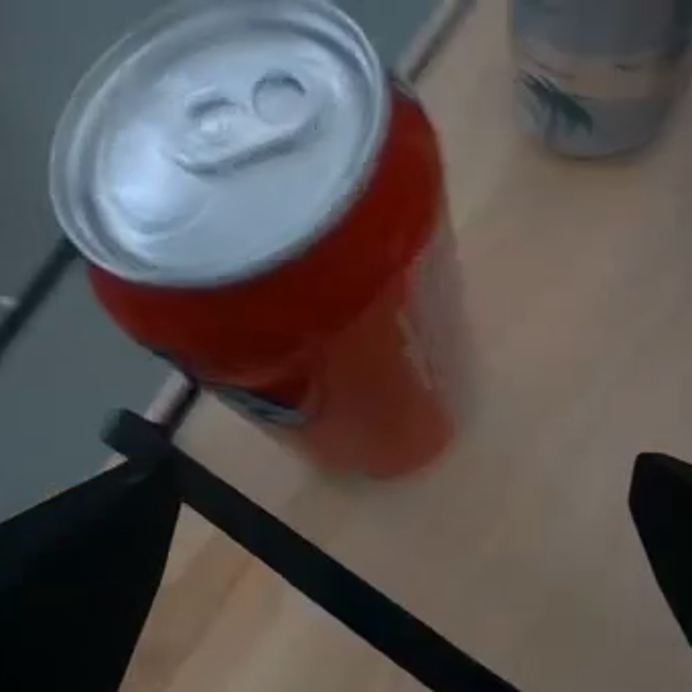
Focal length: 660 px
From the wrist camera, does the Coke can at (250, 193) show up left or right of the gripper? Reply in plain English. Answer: Aligning the TCP with the Coke can at (250, 193) requires a shift to the left.
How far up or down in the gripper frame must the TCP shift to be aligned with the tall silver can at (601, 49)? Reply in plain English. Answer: The up/down move of the end effector in its own frame that lines it up with the tall silver can at (601, 49) is 3.0 in up.
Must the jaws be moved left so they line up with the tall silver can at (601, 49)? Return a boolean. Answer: False
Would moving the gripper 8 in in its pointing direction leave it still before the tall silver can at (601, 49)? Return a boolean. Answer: False
